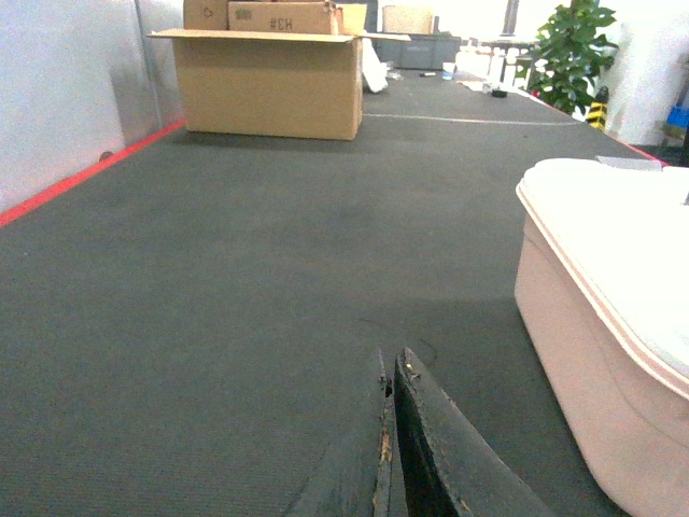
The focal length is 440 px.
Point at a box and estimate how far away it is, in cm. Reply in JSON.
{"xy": [262, 16], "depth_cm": 103.6}
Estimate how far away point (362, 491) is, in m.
0.07
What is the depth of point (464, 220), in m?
0.72
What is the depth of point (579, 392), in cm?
32.0
